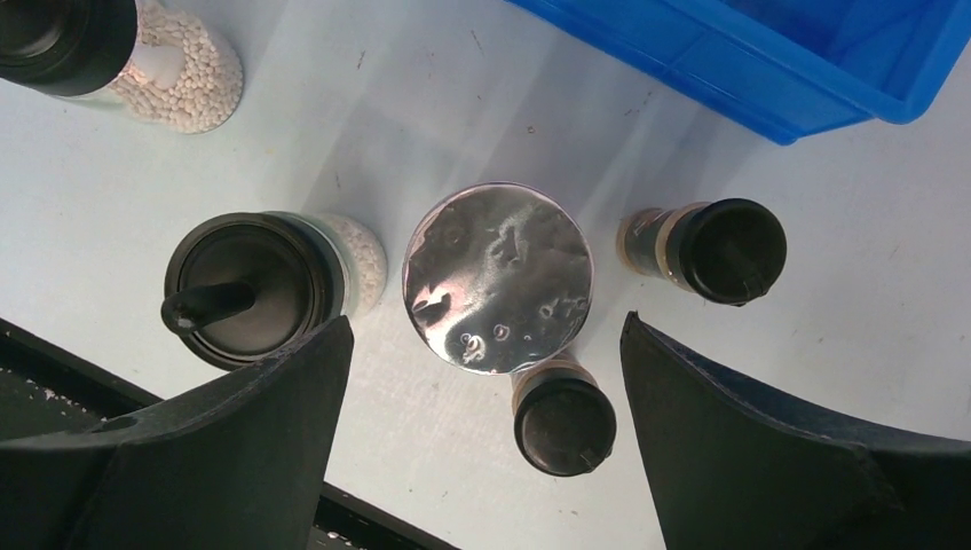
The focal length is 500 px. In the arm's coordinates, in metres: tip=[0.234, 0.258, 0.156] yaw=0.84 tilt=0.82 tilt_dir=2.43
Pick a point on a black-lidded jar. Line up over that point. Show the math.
Black-lidded jar: pixel (709, 245)
Going straight down, the gripper lands at: (484, 331)
Gap right in the image ~ 0.084 m
Gap up in the image ~ 0.025 m
Image right, in the arm's axes = (cos(yaw), sin(yaw)) = (cos(0.84), sin(0.84)) = (0.667, 0.745)
Image up, in the arm's axes = (-sin(yaw), cos(yaw)) = (-0.745, 0.667)
Move = gap right * image right + gap up * image up = 0.084 * (0.667, 0.745) + 0.025 * (-0.745, 0.667) = (0.037, 0.079) m
New position = tip + move = (0.234, 0.258) + (0.037, 0.079) = (0.271, 0.337) m
Distance to move = sqrt(0.037**2 + 0.079**2) = 0.087 m
Already lined up (within 0.02 m)? 0.087 >= 0.02, so no
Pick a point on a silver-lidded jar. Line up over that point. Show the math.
Silver-lidded jar: pixel (497, 272)
Going straight down, the gripper lands at: (484, 331)
Gap right in the image ~ 0.004 m
Gap up in the image ~ 0.018 m
Image right, in the arm's axes = (cos(yaw), sin(yaw)) = (cos(0.84), sin(0.84)) = (0.667, 0.745)
Image up, in the arm's axes = (-sin(yaw), cos(yaw)) = (-0.745, 0.667)
Move = gap right * image right + gap up * image up = 0.004 * (0.667, 0.745) + 0.018 * (-0.745, 0.667) = (-0.011, 0.015) m
New position = tip + move = (0.234, 0.258) + (-0.011, 0.015) = (0.223, 0.273) m
Distance to move = sqrt((-0.011)**2 + 0.015**2) = 0.019 m
Already lined up (within 0.02 m)? 0.019 < 0.02, so yes
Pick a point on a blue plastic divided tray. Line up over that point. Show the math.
Blue plastic divided tray: pixel (804, 68)
Going straight down, the gripper lands at: (484, 331)
Gap right in the image ~ 0.129 m
Gap up in the image ~ 0.097 m
Image right, in the arm's axes = (cos(yaw), sin(yaw)) = (cos(0.84), sin(0.84)) = (0.667, 0.745)
Image up, in the arm's axes = (-sin(yaw), cos(yaw)) = (-0.745, 0.667)
Move = gap right * image right + gap up * image up = 0.129 * (0.667, 0.745) + 0.097 * (-0.745, 0.667) = (0.014, 0.161) m
New position = tip + move = (0.234, 0.258) + (0.014, 0.161) = (0.248, 0.419) m
Distance to move = sqrt(0.014**2 + 0.161**2) = 0.162 m
Already lined up (within 0.02 m)? 0.162 >= 0.02, so no
